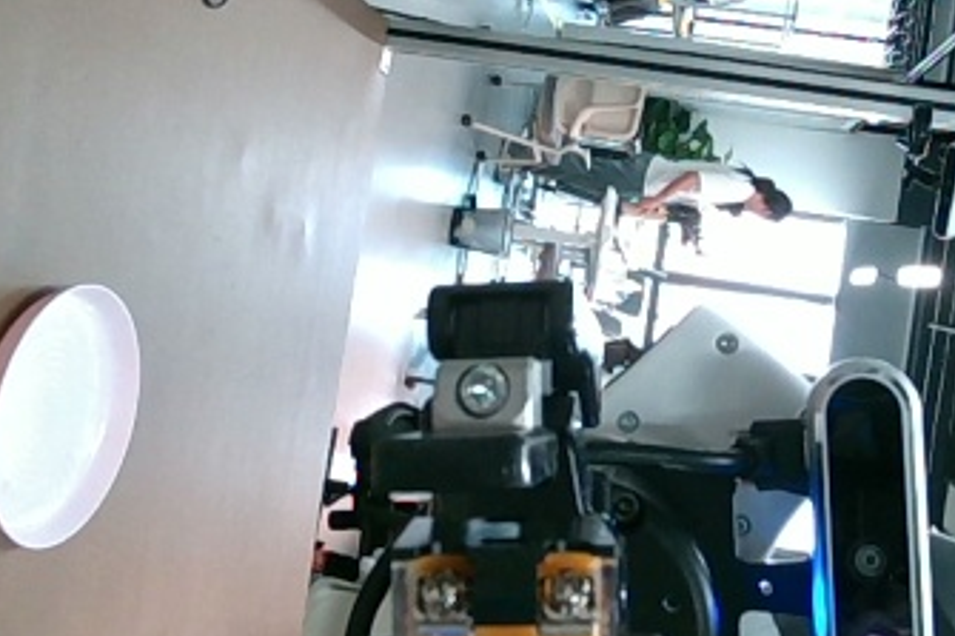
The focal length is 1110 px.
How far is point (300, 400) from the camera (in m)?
1.312
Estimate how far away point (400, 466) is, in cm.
16.4
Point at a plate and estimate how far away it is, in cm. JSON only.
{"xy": [58, 397], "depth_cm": 76.5}
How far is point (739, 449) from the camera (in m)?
0.257
